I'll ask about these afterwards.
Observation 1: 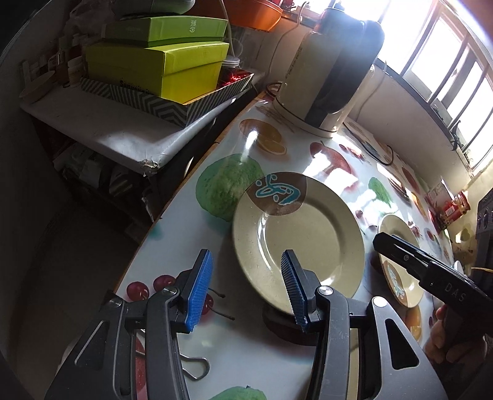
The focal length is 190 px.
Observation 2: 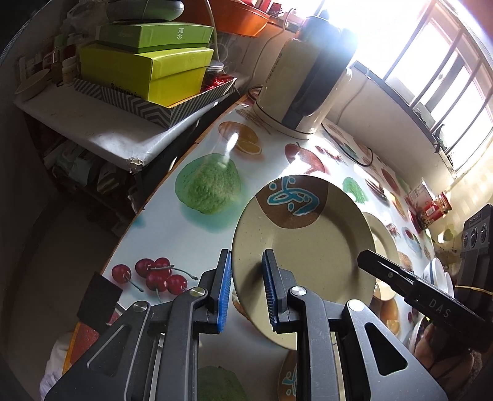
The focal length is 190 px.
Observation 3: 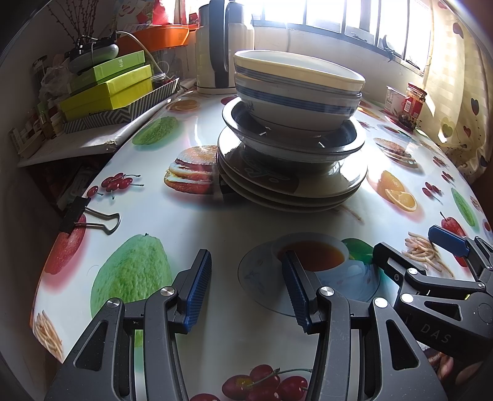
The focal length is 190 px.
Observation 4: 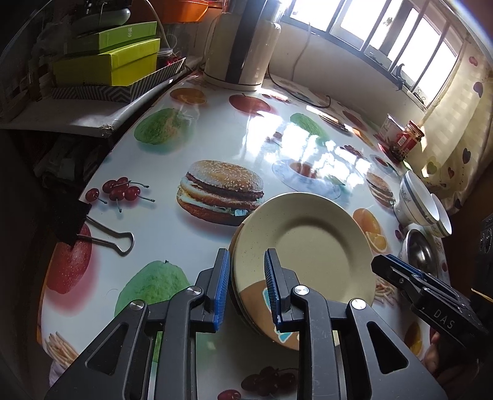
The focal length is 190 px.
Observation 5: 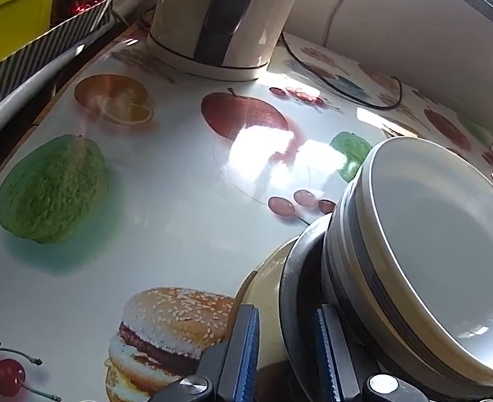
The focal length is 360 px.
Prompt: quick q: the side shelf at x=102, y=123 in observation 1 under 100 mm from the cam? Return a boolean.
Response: False

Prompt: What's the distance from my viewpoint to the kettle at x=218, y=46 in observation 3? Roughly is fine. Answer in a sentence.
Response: That's 248 mm.

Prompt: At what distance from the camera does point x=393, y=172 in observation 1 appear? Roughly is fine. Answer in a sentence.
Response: I'd say 367 mm.

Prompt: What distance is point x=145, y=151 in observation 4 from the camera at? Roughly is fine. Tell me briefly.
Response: Approximately 206 mm.

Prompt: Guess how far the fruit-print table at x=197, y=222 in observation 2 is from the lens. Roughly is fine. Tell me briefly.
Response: 184 mm.

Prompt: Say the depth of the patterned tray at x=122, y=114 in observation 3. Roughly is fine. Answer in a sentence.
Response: The patterned tray at x=122, y=114 in observation 3 sits about 289 mm away.

